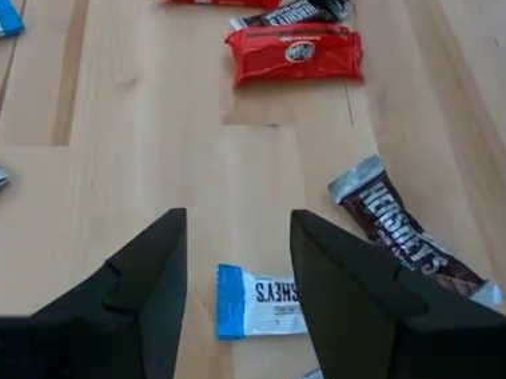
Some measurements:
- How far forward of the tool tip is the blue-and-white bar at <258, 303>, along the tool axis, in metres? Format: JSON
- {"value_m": 0.063}
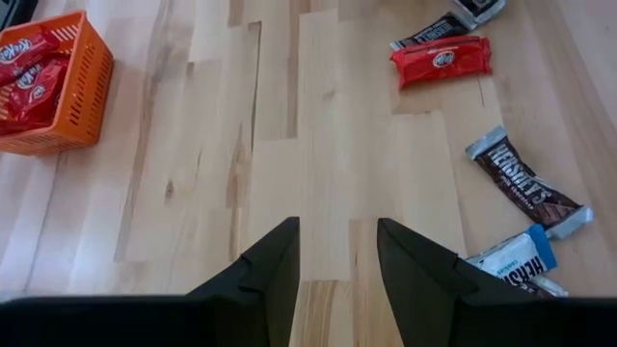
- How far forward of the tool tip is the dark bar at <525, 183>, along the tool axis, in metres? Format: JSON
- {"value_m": 0.116}
